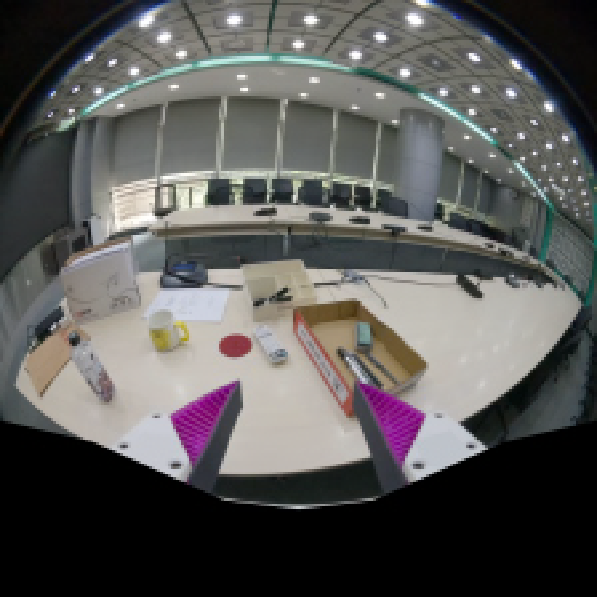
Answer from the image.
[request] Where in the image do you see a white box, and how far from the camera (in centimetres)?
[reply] <102, 281>, 57 centimeters
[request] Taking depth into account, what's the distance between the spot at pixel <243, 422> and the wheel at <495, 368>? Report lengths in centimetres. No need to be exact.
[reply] This photo doesn't show any wheel.
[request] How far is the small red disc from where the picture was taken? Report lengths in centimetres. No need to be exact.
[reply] 61 centimeters from the camera.
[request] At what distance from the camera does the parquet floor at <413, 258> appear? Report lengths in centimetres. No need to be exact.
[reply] This photo doesn't show any parquet floor.
